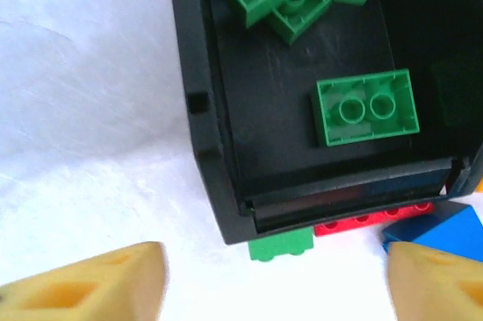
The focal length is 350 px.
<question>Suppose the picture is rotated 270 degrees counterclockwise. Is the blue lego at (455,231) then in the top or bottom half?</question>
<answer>Bottom</answer>
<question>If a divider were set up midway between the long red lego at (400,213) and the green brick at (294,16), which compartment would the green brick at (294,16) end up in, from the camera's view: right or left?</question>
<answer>Left</answer>
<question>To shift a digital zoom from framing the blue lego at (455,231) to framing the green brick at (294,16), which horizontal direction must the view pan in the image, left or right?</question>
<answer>Left</answer>
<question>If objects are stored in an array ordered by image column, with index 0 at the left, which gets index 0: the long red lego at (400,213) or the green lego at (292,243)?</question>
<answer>The green lego</answer>
